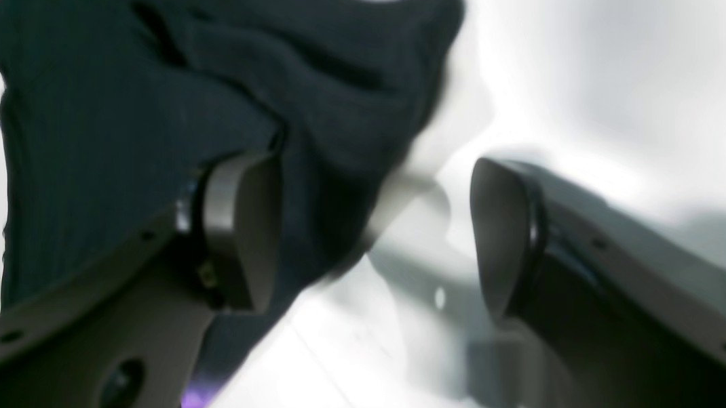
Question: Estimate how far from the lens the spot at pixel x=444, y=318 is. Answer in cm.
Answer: Close to 13.2cm.

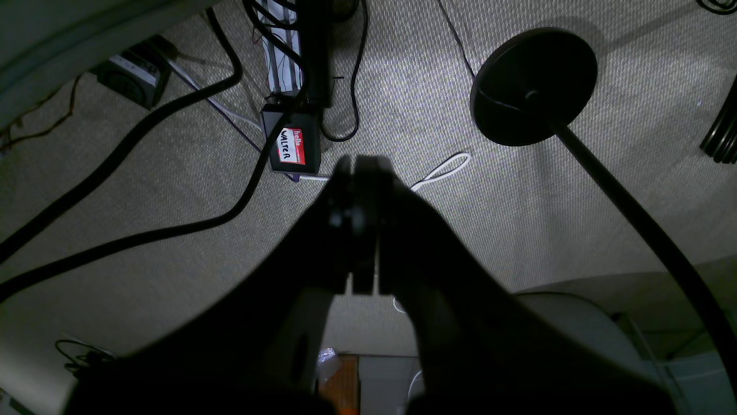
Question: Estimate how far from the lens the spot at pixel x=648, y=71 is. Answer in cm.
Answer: Close to 57.2cm.

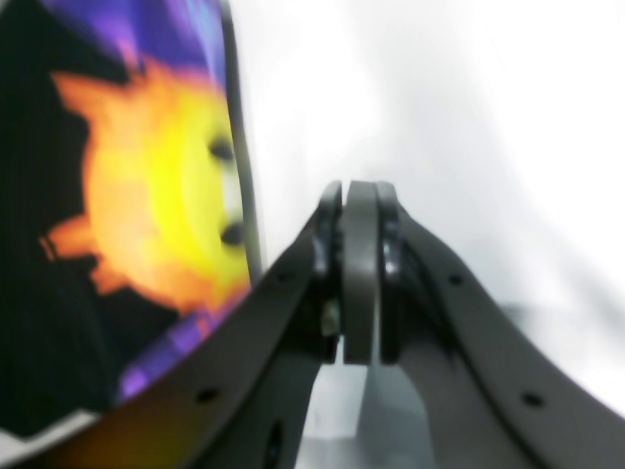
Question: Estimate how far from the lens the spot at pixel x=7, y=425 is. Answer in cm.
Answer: Close to 27.0cm.

